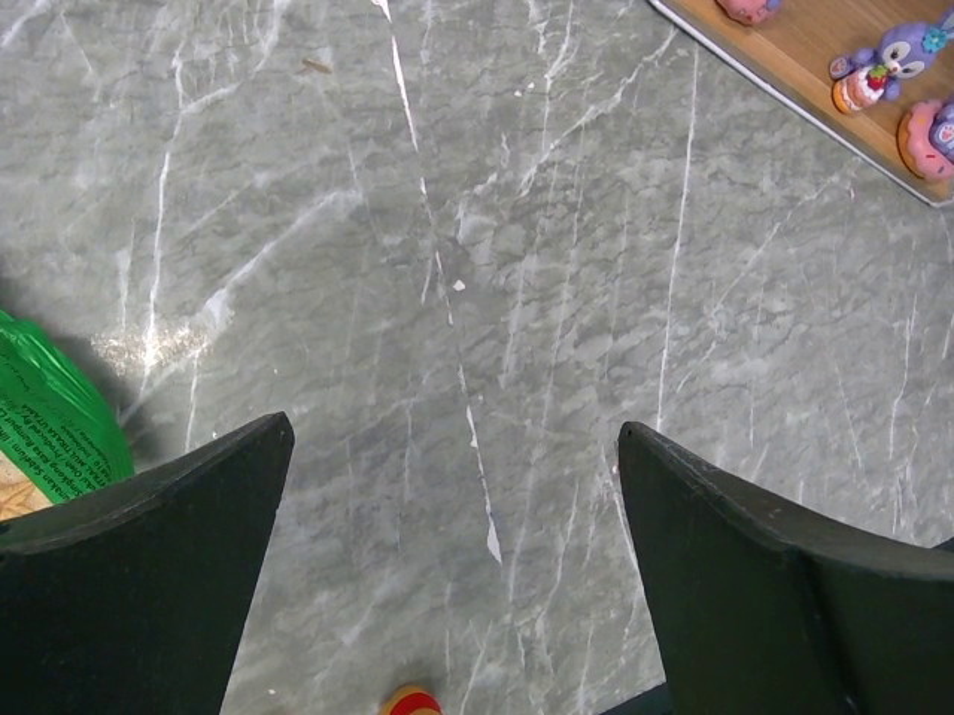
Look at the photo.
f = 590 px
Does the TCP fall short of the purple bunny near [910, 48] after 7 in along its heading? yep
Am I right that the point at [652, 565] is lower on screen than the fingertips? yep
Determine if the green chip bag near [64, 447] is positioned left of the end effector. yep
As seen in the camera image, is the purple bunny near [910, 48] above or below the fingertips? above
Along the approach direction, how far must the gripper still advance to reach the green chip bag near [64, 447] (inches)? 0.7
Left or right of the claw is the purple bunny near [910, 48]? right
